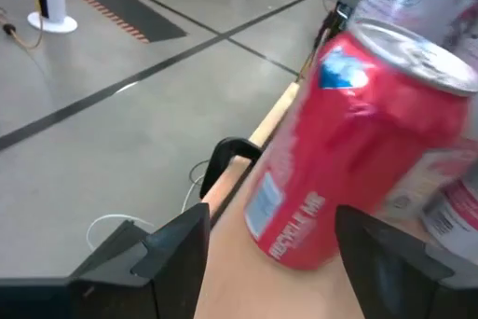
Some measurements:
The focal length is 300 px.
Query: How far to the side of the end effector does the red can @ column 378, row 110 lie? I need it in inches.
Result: 1.3 to the right
